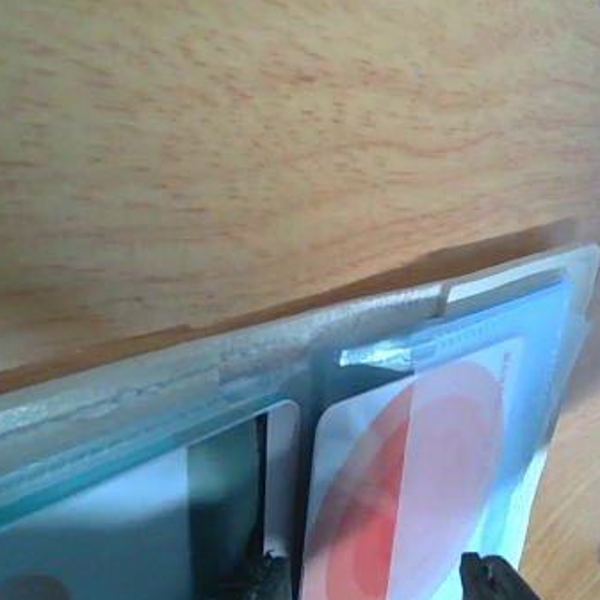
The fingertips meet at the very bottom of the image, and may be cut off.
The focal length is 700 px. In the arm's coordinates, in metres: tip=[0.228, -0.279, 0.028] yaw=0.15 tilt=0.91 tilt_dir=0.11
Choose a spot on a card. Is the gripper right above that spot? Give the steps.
Card: pixel (405, 495)
Where the gripper would land: (323, 562)
Gap right in the picture ≈ 0.018 m
Gap up in the picture ≈ 0.001 m
Picture right, in the arm's axes = (cos(yaw), sin(yaw)) = (cos(0.15), sin(0.15)) = (0.989, 0.149)
Picture up, in the arm's axes = (-sin(yaw), cos(yaw)) = (-0.149, 0.989)
Move = gap right × picture right + gap up × picture up = 0.018 × (0.989, 0.149) + 0.001 × (-0.149, 0.989) = (0.018, 0.004) m
New position = tip + move = (0.228, -0.279) + (0.018, 0.004) = (0.246, -0.275) m
Length of the move = √(0.018² + 0.004²) = 0.018 m
Lined up (within 0.02 m)? 0.018 < 0.02, so yes
